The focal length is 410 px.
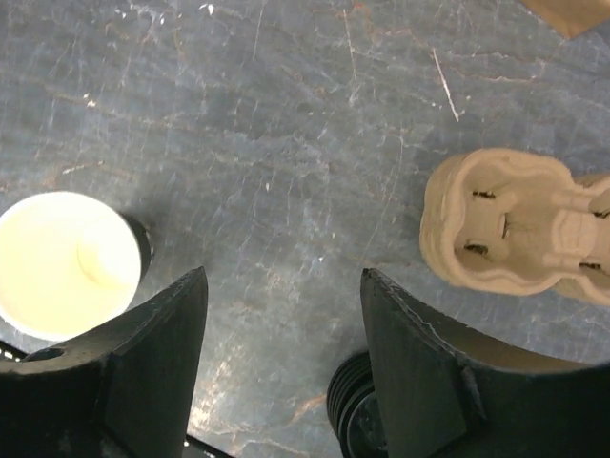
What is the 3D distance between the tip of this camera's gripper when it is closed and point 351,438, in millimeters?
220

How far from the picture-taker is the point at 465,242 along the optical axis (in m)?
0.350

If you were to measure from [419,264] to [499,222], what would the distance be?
0.077 m

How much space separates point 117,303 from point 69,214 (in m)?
0.060

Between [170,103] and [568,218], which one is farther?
[170,103]

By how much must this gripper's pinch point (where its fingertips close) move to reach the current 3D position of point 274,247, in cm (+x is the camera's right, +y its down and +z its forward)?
(-1.9, -0.1, 21.5)

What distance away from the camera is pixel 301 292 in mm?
370

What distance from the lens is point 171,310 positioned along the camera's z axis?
0.330ft

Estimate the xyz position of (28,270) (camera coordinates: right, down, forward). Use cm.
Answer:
(-16.1, 2.4, 23.1)

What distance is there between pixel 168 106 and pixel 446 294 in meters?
0.303

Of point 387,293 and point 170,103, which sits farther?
point 170,103

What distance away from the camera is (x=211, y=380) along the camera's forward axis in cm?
36.0

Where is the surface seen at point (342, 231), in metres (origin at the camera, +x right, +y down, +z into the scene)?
(0.034, 0.002, 0.374)

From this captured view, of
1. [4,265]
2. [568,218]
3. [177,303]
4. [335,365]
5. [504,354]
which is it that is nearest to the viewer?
[504,354]

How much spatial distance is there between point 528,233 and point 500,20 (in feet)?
0.671

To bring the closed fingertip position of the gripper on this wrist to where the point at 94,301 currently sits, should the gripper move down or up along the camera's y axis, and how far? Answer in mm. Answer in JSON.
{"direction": "down", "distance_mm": 26}

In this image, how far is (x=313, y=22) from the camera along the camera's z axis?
0.362 meters

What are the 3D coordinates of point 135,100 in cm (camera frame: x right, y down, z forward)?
(-14.3, -10.8, 34.1)

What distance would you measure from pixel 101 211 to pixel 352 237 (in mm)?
214

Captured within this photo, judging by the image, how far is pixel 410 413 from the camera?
0.297 feet

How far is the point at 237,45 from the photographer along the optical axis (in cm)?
35.3

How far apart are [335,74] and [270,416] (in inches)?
12.25

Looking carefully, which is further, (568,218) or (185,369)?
(568,218)

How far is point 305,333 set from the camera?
0.372 metres

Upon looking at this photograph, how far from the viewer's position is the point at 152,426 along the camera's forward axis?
3.45 inches

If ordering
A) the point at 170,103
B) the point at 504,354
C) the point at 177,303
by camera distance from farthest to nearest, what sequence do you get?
the point at 170,103
the point at 177,303
the point at 504,354

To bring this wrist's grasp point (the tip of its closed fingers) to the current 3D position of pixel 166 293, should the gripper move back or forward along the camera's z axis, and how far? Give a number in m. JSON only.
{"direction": "back", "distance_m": 0.037}
